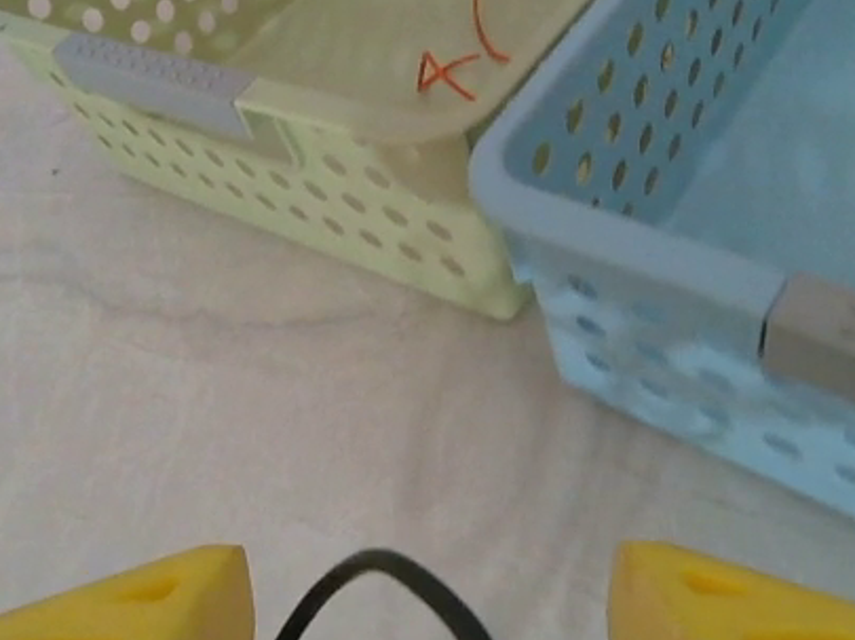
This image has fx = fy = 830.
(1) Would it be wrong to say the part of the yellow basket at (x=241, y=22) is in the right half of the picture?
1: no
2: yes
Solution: 2
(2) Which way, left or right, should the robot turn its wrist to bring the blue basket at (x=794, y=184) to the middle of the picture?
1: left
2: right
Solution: 2
